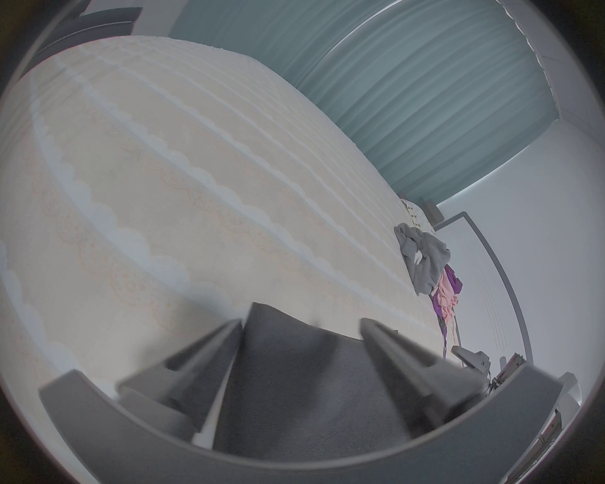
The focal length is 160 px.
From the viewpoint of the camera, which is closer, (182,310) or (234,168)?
(182,310)

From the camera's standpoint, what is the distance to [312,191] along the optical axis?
225 mm

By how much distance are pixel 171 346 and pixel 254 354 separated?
0.047m

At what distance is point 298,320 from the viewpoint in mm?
117

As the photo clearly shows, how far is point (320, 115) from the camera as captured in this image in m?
0.701

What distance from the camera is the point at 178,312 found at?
0.072 metres

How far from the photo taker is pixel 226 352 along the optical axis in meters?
0.069

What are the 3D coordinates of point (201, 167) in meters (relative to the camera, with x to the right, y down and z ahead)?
(-0.087, -0.065, 0.121)

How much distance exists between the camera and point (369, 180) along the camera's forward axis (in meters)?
0.593

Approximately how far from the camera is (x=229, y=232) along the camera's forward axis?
11.5 cm

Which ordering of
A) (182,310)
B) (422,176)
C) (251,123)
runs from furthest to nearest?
(422,176)
(251,123)
(182,310)

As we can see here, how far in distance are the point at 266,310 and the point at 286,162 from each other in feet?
0.642

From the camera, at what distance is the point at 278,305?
0.114m

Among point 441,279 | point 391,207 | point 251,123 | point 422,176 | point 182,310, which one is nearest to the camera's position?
point 182,310

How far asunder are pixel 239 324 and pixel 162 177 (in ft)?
0.385

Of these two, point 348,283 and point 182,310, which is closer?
point 182,310

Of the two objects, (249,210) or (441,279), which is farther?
(441,279)

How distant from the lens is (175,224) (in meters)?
0.090

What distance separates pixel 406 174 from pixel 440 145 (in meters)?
0.418

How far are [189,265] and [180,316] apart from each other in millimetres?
31

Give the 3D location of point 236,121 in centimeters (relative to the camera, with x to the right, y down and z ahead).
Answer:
(-9.0, -16.7, 18.6)

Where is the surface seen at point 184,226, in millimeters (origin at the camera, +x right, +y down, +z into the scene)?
(-78, -11, 94)

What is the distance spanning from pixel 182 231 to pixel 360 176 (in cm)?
54.9
